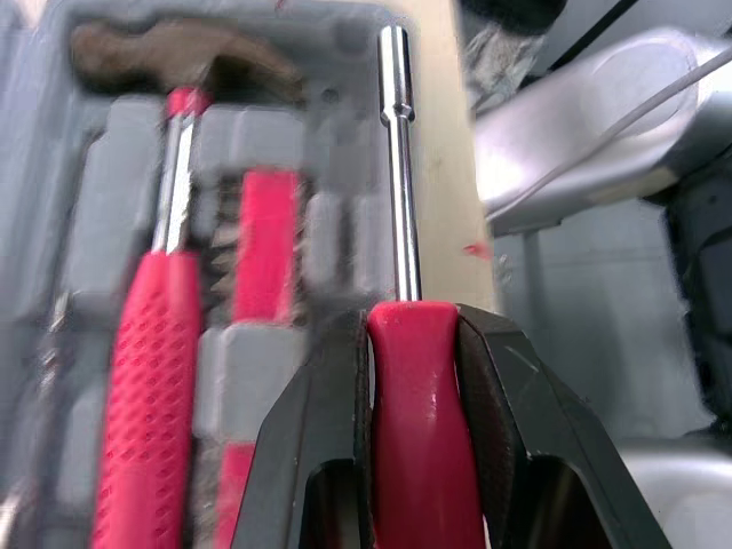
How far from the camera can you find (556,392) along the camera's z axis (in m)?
0.067

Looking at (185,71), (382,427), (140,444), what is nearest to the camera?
(382,427)

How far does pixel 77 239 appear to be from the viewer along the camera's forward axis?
12.2 cm

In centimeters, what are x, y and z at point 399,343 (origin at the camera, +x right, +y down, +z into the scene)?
(0.6, 1.3, 8.5)

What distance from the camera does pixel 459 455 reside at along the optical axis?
0.075 meters

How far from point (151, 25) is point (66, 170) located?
0.054 metres

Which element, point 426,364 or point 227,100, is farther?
point 227,100

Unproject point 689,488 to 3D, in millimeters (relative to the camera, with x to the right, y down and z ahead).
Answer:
(155, 103, 213)

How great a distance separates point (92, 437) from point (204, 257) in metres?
0.053

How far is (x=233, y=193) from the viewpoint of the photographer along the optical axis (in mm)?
130

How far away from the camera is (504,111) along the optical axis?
0.969 feet

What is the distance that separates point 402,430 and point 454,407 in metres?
0.010

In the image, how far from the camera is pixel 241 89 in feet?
0.464

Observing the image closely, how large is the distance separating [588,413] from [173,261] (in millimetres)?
104

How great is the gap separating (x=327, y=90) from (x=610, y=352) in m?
0.812

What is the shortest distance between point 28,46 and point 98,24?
0.070 feet

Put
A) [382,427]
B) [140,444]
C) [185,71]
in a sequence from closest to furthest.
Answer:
[382,427]
[140,444]
[185,71]

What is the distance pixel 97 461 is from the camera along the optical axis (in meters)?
0.109

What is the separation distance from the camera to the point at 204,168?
13.0 centimetres

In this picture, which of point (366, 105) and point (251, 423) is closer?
point (251, 423)

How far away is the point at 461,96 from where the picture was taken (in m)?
0.160

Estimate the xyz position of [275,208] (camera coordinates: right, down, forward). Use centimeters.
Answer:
(-2.6, -1.8, 12.6)
